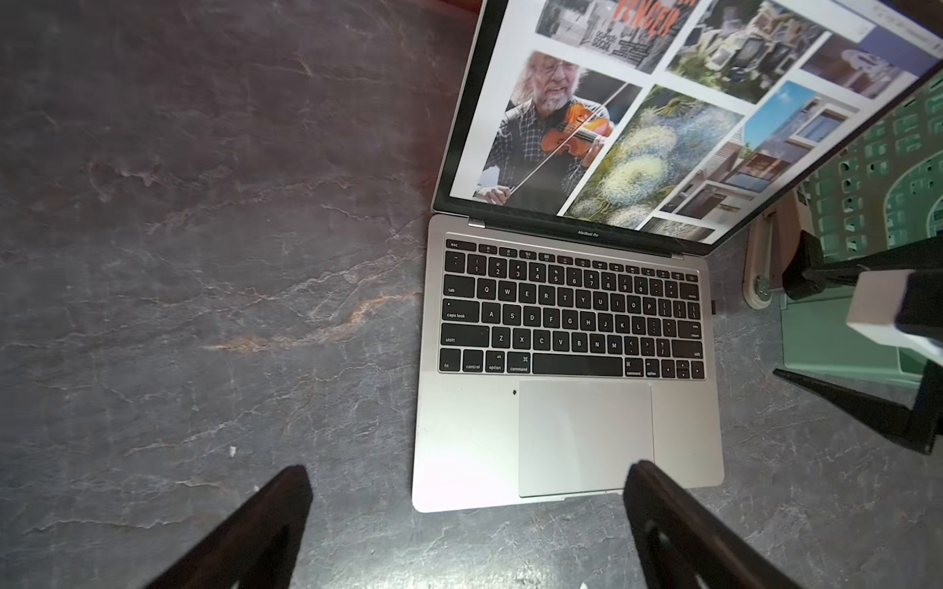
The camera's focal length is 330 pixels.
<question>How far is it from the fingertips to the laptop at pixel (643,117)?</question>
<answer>237 millimeters</answer>
